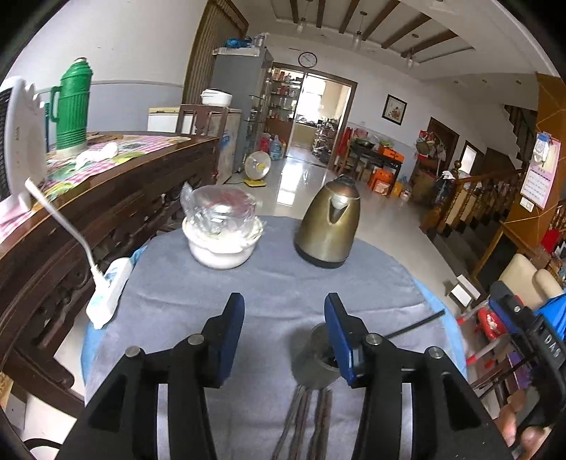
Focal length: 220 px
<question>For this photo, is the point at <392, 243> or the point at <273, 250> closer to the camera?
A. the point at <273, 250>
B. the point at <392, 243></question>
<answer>A</answer>
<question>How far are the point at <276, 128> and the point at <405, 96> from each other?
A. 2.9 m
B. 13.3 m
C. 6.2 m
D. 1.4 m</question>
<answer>A</answer>
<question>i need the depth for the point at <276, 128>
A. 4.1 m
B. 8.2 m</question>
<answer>A</answer>
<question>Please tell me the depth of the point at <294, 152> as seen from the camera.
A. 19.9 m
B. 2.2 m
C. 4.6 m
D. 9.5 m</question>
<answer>C</answer>
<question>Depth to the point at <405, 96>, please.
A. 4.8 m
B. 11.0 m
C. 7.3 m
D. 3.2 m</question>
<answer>D</answer>
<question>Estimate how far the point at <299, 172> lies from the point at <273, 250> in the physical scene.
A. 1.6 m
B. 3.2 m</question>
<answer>B</answer>
